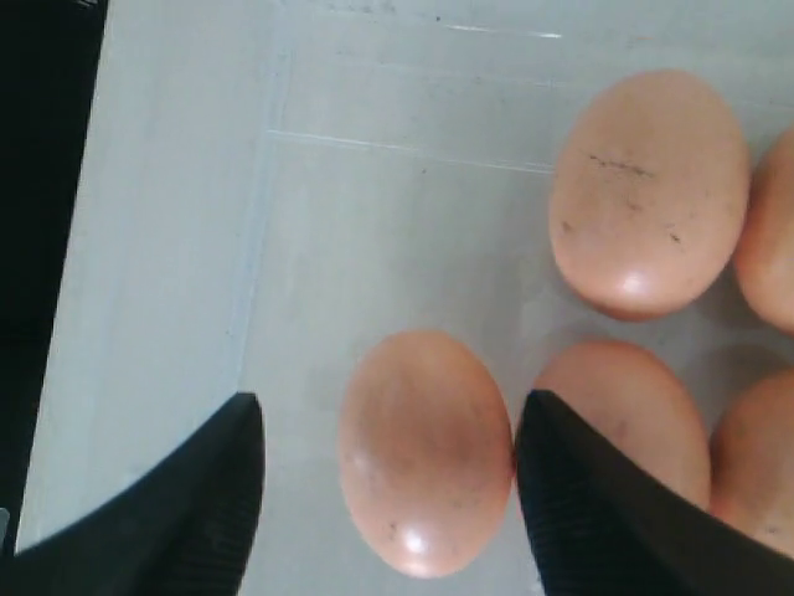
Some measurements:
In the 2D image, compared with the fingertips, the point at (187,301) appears higher.
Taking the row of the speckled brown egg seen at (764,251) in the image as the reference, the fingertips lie below it.
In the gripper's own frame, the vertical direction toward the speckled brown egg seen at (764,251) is up.
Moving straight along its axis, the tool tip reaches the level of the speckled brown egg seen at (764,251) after 2.9 centimeters.
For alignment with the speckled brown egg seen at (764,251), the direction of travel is right.
